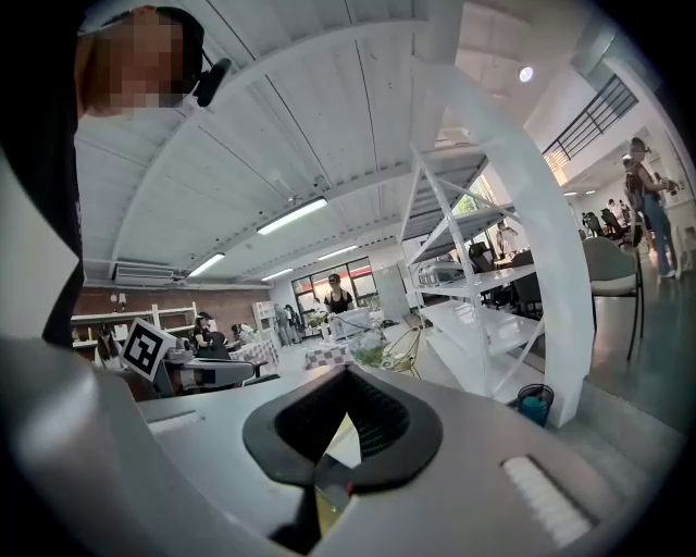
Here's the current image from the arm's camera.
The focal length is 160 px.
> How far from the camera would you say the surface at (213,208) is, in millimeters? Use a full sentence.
From where the picture was taken, the surface at (213,208) is about 1892 millimeters away.
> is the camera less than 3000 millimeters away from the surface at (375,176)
Yes
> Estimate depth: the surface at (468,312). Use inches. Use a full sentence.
The camera sees the surface at (468,312) at a depth of 65.0 inches.
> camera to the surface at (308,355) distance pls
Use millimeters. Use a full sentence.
Relative to the camera, the surface at (308,355) sits at a depth of 1512 millimeters.
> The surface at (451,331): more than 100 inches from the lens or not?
No
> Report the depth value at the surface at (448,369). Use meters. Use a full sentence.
The z-distance from the camera to the surface at (448,369) is 1.606 meters.
